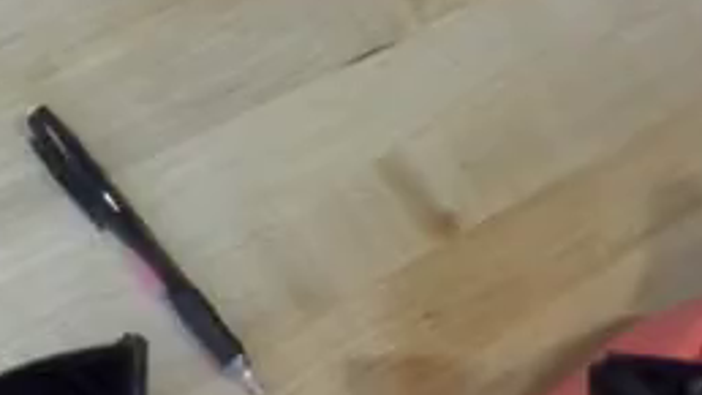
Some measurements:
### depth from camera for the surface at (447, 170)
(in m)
0.460 meters

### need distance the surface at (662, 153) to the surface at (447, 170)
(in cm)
11.4 centimeters

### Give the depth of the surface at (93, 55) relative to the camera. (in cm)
41.3 centimeters

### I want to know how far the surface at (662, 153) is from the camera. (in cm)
51.1 centimeters

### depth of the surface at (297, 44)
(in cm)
45.4 centimeters

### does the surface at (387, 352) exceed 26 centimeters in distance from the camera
yep

